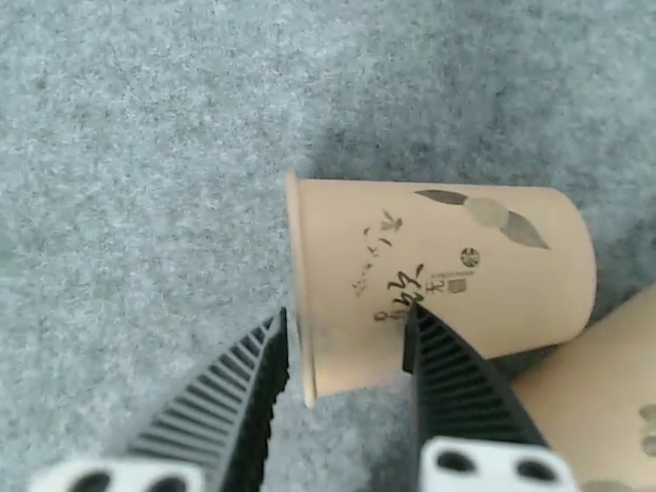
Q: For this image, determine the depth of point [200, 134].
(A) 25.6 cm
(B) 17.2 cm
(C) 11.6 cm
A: (B) 17.2 cm
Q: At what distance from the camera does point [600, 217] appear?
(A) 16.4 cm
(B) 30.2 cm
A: (A) 16.4 cm
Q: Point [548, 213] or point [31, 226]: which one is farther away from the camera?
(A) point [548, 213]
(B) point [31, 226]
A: (B) point [31, 226]
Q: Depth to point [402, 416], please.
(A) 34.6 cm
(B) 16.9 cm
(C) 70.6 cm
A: (B) 16.9 cm
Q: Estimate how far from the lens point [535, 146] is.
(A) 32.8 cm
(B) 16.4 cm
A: (B) 16.4 cm
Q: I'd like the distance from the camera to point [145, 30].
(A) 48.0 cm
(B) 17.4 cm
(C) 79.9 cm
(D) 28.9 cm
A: (B) 17.4 cm
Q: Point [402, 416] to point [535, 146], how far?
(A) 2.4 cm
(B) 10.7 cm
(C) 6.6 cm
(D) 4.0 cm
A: (B) 10.7 cm
